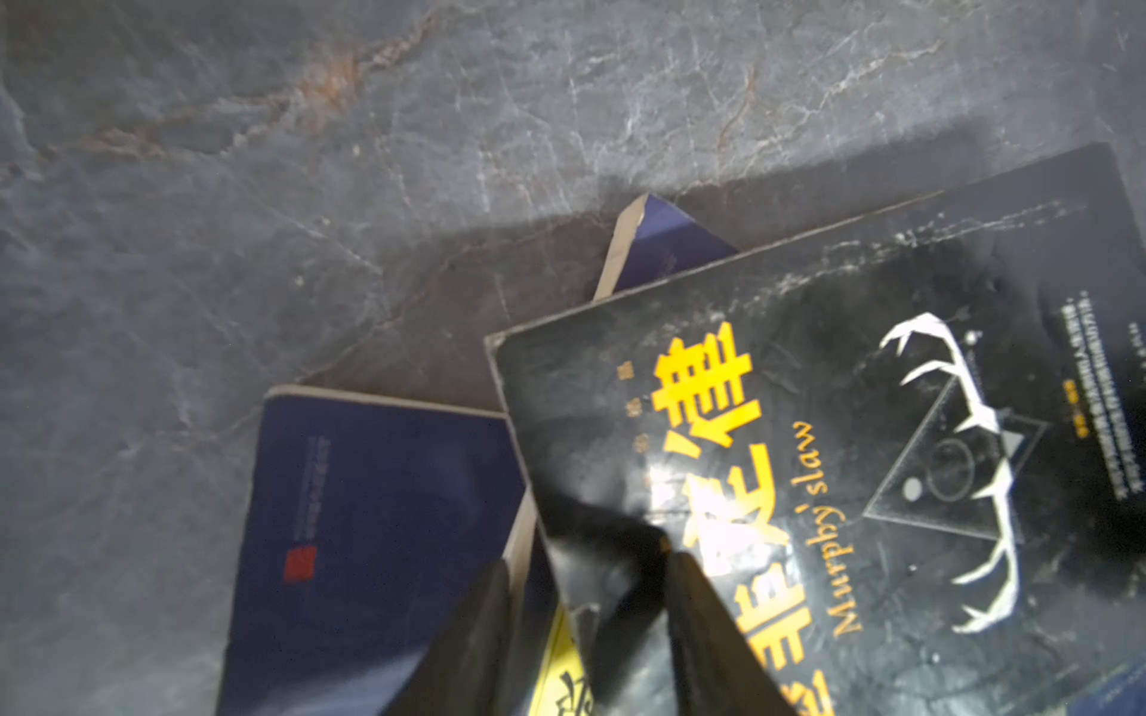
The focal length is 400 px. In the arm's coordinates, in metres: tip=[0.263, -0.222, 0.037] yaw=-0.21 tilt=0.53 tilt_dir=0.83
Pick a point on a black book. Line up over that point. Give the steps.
Black book: pixel (861, 406)
Going straight down, the gripper lands at: (577, 585)
Error right in the image ≈ 0.079 m
Error up in the image ≈ 0.036 m
Image right, in the arm's axes = (cos(yaw), sin(yaw)) = (cos(-0.21), sin(-0.21)) = (0.978, -0.208)
Image up, in the arm's axes = (-sin(yaw), cos(yaw)) = (0.208, 0.978)
Move = error right × image right + error up × image up = 0.079 × (0.978, -0.208) + 0.036 × (0.208, 0.978) = (0.085, 0.019) m
Goal = tip + move = (0.263, -0.222) + (0.085, 0.019) = (0.348, -0.203) m
Distance to move = √(0.085² + 0.019²) = 0.087 m
Lined up before the move (within 0.02 m)? 0.087 ≥ 0.02, so no
